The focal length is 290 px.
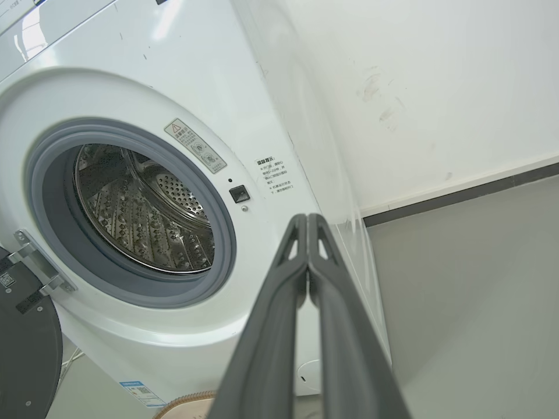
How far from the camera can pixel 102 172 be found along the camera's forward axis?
0.74 meters

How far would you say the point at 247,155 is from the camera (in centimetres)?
34.4

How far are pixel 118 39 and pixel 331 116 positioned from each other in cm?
69.1

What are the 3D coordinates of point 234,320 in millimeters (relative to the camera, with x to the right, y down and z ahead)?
(-81, 202, 529)

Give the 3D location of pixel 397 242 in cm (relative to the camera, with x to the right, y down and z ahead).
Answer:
(38.9, 11.0, 91.5)

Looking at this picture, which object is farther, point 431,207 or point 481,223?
point 431,207

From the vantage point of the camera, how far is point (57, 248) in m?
0.52

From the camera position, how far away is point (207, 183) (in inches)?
15.68

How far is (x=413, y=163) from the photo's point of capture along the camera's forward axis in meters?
0.91

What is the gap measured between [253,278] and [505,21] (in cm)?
90.8

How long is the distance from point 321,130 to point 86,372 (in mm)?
1126

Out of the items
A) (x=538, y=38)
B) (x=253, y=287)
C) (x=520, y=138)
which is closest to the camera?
(x=253, y=287)

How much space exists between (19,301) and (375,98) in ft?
3.09

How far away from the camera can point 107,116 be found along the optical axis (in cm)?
37.5

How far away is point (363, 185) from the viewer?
3.233 ft

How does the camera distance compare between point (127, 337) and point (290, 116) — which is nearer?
point (290, 116)

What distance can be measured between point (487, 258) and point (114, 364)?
921 mm

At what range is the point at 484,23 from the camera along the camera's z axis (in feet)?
2.29

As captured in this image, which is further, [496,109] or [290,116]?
[496,109]

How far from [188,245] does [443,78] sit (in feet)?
2.87

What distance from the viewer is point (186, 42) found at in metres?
0.30

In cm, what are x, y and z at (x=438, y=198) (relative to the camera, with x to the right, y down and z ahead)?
(54.4, -3.9, 93.7)

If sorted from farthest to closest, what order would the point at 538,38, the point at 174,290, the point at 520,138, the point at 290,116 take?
the point at 520,138 > the point at 538,38 > the point at 174,290 > the point at 290,116
